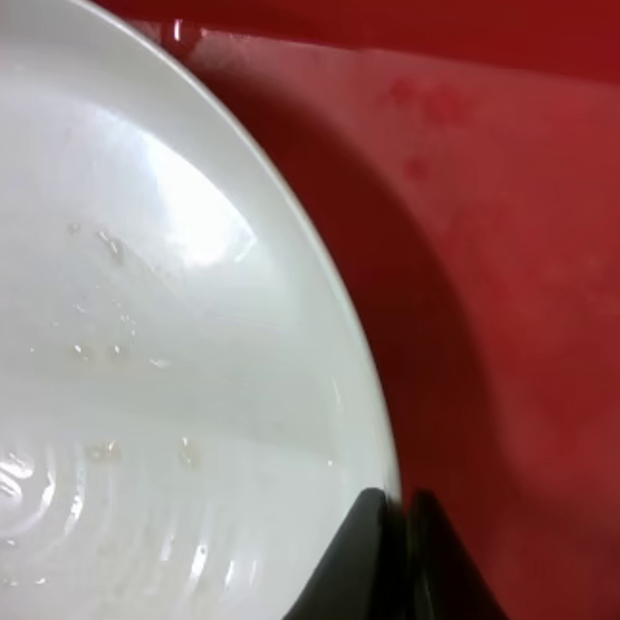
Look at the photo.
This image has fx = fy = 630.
- side-to-side offset of the white plate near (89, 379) from fingertips
(in millimeters)
- left by 58 mm
- How far should the end effector advance along its axis to be level with the white plate, in millimeters?
- 28 mm
- In the wrist camera's image, what's the vertical gap between the white plate and the gripper's pointing direction, in millimeters?
- up by 7 mm
